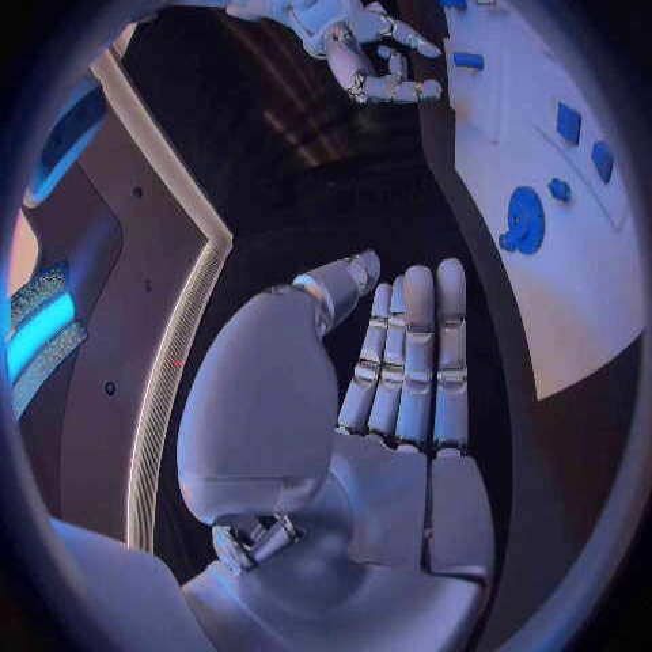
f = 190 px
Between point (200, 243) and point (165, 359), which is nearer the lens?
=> point (165, 359)
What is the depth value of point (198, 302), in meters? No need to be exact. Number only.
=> 1.3
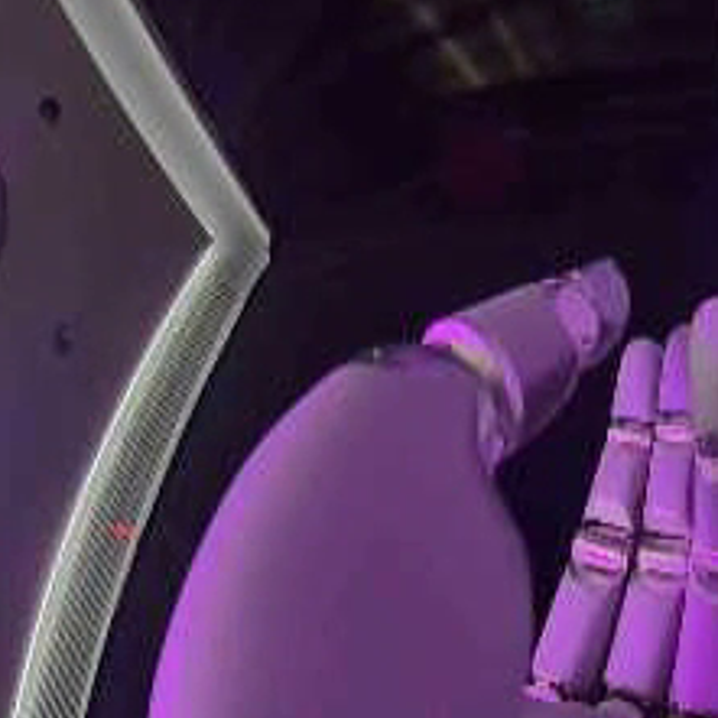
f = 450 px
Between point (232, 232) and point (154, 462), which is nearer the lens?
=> point (154, 462)
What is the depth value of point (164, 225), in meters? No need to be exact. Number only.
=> 1.7
